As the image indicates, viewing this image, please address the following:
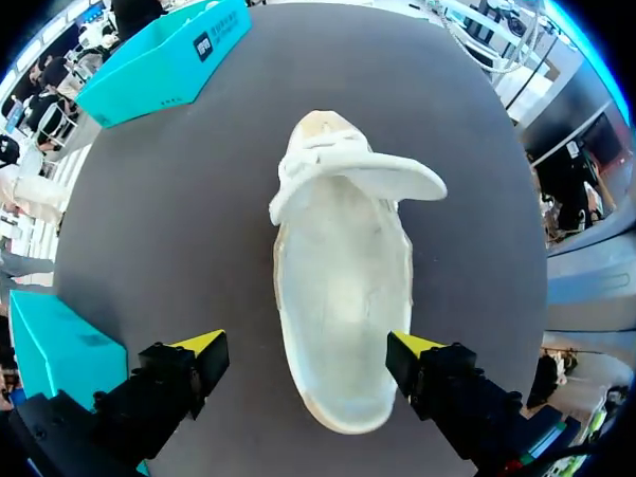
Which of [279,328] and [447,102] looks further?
[447,102]

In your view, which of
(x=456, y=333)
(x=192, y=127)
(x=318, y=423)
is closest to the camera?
(x=318, y=423)

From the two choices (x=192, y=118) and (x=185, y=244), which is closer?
(x=185, y=244)

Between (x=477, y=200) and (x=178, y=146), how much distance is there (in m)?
0.443

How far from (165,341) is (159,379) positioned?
22.0cm

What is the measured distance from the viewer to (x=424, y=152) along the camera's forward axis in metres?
0.268

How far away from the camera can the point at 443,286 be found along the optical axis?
22.4cm

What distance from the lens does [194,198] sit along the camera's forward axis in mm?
249

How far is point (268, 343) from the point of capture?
209 millimetres

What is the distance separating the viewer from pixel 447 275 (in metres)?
0.227

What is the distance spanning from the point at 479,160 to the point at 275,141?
12.20 inches

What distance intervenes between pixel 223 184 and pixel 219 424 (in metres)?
0.300

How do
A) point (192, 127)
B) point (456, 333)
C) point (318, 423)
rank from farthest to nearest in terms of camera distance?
1. point (192, 127)
2. point (456, 333)
3. point (318, 423)

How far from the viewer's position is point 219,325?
0.696ft

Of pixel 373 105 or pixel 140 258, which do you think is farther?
pixel 373 105

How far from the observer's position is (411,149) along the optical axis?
26.8cm

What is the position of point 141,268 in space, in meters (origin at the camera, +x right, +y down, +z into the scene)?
(-0.232, 0.036, 0.226)

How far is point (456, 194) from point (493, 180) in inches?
3.81

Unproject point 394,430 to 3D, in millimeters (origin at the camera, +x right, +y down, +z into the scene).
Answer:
(94, 225, 179)

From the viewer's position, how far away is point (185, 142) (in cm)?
27.4

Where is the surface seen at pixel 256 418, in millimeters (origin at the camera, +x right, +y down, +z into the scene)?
(-67, 201, 184)

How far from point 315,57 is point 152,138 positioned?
1.089 feet

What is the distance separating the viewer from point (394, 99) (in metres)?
0.294
